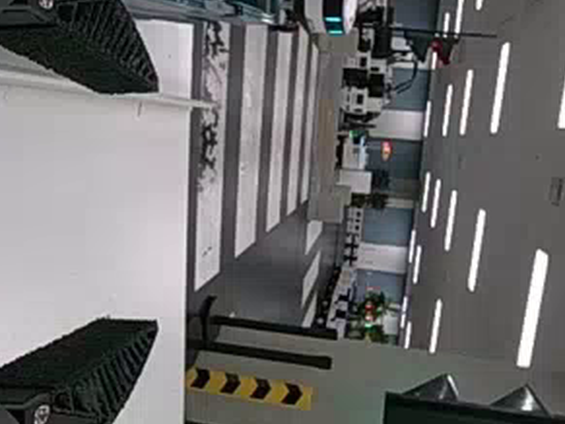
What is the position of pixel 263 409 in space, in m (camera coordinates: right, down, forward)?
(-0.106, 1.119, 2.408)

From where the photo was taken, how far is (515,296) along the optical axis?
4.400 meters

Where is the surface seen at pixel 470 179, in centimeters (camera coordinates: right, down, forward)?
(325.8, -55.5, 705.2)

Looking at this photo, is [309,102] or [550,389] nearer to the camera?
[550,389]

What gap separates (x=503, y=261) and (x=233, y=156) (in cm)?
365.0

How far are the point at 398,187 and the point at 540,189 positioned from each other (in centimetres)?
806.9

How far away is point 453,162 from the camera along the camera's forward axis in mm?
8671

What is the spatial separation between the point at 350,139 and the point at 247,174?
6.201 metres

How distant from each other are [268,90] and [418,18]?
10220mm

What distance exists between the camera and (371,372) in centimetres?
275.1

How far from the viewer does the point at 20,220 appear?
1.218ft

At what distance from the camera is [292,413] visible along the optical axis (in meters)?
2.381

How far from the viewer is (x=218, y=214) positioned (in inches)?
115.24

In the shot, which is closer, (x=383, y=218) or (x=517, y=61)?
(x=517, y=61)

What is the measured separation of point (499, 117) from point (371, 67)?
4.239 metres

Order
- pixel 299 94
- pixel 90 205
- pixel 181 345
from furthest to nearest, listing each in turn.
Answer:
1. pixel 299 94
2. pixel 181 345
3. pixel 90 205

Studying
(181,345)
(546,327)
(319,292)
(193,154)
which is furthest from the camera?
(319,292)

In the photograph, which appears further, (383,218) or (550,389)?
(383,218)

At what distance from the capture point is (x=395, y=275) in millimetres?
12304

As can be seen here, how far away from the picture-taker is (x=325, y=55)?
6.654 m

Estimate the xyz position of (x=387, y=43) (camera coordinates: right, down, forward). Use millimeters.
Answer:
(2331, -3730, 9120)

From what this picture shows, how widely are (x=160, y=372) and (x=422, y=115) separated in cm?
1209.5

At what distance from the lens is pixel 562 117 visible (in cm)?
364.5
